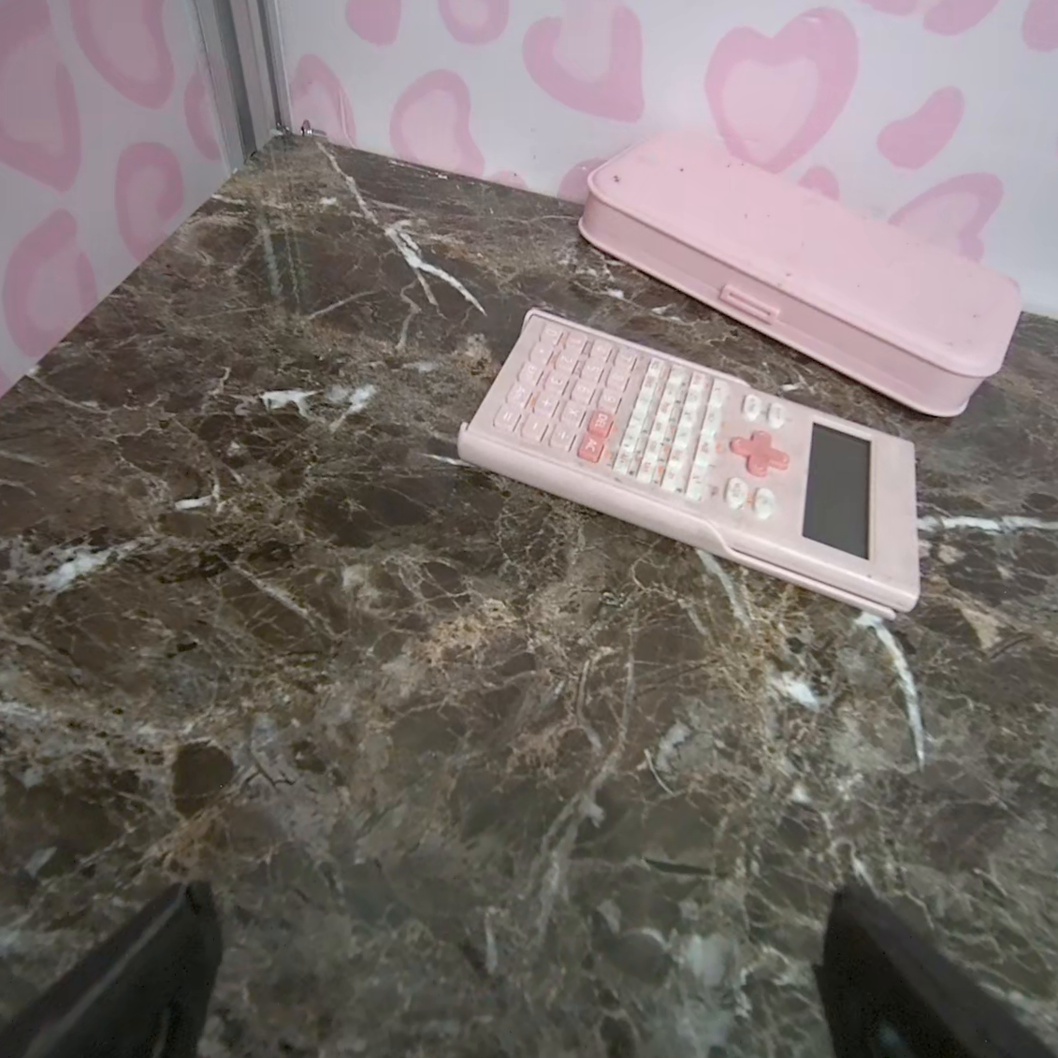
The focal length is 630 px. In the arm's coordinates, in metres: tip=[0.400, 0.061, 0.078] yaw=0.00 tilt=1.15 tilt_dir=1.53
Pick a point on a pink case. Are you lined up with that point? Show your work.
Pink case: at (843, 286)
Where the gripper would land if it went straight down: (486, 980)
Gap right in the image ≈ 0.149 m
Gap up in the image ≈ 0.241 m
Image right, in the arm's axes = (cos(yaw), sin(yaw)) = (cos(0.00), sin(0.00)) = (1.000, 0.000)
Image up, in the arm's axes = (-sin(yaw), cos(yaw)) = (0.000, 1.000)
Move = gap right · image right + gap up · image up = 0.149 · (1.000, 0.000) + 0.241 · (0.000, 1.000) = (0.149, 0.241) m
Goal = tip + move = (0.400, 0.061) + (0.149, 0.241) = (0.549, 0.302) m
Length of the move = √(0.149² + 0.241²) = 0.283 m
Lined up (within 0.02 m)? 0.283 ≥ 0.02, so no
